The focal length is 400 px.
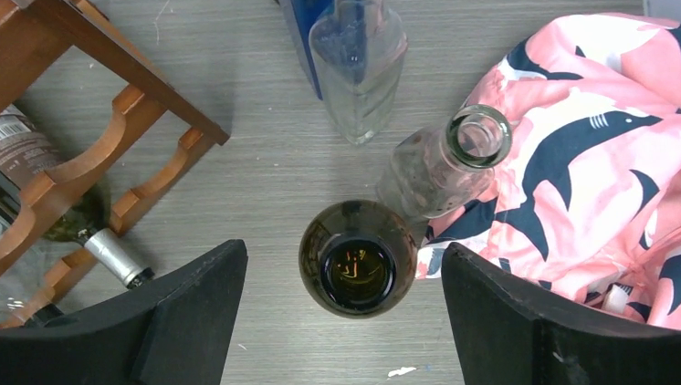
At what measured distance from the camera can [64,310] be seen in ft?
1.402

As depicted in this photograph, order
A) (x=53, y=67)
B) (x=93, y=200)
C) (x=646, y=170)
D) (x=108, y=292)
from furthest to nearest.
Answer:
(x=53, y=67), (x=108, y=292), (x=93, y=200), (x=646, y=170)

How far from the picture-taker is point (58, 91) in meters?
0.457

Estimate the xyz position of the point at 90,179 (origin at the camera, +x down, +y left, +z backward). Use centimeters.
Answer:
(-1.0, 19.7, -31.3)

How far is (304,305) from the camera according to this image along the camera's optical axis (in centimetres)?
41.8

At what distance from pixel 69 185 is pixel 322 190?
227 millimetres

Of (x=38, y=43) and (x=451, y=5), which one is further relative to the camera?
(x=451, y=5)

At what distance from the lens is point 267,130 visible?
442 mm

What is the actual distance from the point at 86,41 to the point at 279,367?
0.337 meters

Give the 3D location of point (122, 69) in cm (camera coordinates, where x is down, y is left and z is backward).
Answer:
(-7.8, 13.8, -25.2)

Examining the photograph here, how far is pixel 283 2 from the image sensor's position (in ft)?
1.043

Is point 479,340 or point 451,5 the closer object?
point 479,340

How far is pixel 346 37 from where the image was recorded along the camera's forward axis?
0.239 m

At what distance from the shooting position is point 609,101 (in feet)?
1.047

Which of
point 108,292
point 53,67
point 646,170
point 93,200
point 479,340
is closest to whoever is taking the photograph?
point 479,340

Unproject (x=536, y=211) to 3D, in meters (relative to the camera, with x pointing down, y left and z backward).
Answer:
(0.015, -0.152, -0.302)

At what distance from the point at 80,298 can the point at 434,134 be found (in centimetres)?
42.6

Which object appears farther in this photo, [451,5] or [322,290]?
[451,5]

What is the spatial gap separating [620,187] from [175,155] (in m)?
0.407

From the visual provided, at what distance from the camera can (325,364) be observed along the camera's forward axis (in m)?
0.410

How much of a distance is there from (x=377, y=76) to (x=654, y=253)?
31.7cm

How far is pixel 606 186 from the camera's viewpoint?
12.02 inches

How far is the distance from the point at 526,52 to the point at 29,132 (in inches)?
19.28
